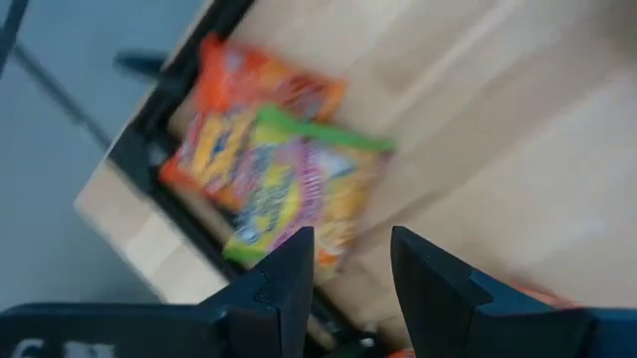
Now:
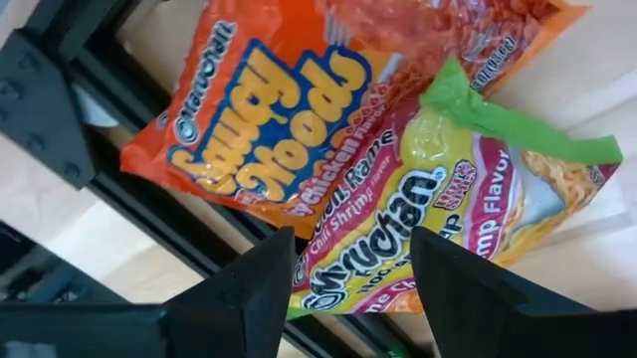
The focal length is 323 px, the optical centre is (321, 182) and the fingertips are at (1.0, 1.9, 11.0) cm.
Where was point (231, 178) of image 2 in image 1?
[205, 174]
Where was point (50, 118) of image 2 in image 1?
[136, 161]
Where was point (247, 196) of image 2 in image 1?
[215, 185]
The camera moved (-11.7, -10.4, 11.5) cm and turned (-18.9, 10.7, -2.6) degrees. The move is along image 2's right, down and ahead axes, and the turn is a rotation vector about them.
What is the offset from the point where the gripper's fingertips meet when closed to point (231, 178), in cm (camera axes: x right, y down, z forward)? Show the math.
In image 1: (205, 174)
Lens distortion: small
With the camera's turn undone = (205, 174) rotated by (18.9, -10.7, 2.6) degrees = (122, 48)
Parallax in y = 48 - 178 = -130 px
Pixels from centre = 48 - 182 = -134 px
Depth = (focal length · move down - pixels from centre · move ahead) / parallax = (323 · (-10.4) - (-134) · 11.5) / (-130) = (-3359.2 - (-1541)) / (-130) = -1818.2 / (-130) = 14.0 cm
Right of the camera = (x - centre x) · depth / focal length = (231 - 321) · 14.0 / 323 = -3.9 cm
Down from the camera = (y - centre y) · depth / focal length = (178 - 182) · 14.0 / 323 = -0.2 cm
Offset = (right, down, depth) - fingertips = (-3.9, -0.2, 14.0) - (1.0, 1.9, 11.0) = (-4.9, -2.1, 3.0) cm
If I closed now, would that point be between the fingertips? no
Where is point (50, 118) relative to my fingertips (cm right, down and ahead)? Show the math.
In image 1: (136, 161)
Lens distortion: small
With the camera's turn undone = (136, 161) rotated by (18.9, -10.7, 2.6) degrees = (25, 22)
Parallax in y = 22 - 118 = -96 px
Pixels from centre = 22 - 182 = -160 px
Depth = (focal length · move down - pixels from centre · move ahead) / parallax = (323 · (-10.4) - (-160) · 11.5) / (-96) = (-3359.2 - (-1840)) / (-96) = -1519.2 / (-96) = 15.8 cm
Right of the camera ≈ -13.5 cm
Down from the camera ≈ -3.2 cm
Offset = (right, down, depth) - fingertips = (-13.5, -3.2, 15.8) - (1.0, 1.9, 11.0) = (-14.5, -5.1, 4.8) cm
If I closed now, would that point be between the fingertips? no
